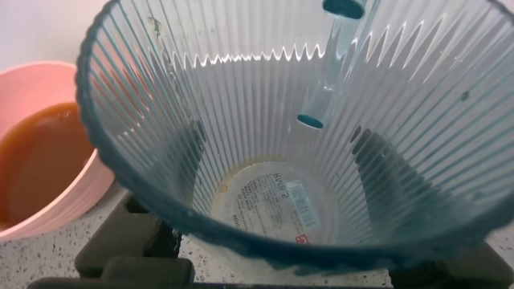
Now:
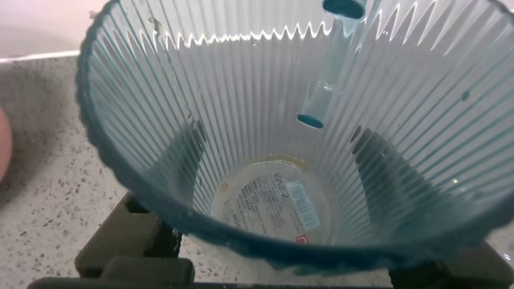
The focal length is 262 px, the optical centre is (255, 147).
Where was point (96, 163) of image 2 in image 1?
hidden
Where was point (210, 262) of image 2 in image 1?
hidden
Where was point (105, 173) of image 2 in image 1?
hidden
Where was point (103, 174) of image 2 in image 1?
hidden
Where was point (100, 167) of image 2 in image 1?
hidden
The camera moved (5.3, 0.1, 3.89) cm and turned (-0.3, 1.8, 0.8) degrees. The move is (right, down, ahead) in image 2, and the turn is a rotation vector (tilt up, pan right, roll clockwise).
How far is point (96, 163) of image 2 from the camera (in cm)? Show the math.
Match in image 1: hidden, so can't triangulate
Estimated depth ≈ 21.0 cm
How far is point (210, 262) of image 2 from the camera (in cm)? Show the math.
Match in image 1: hidden, so can't triangulate
Estimated depth ≈ 17.5 cm
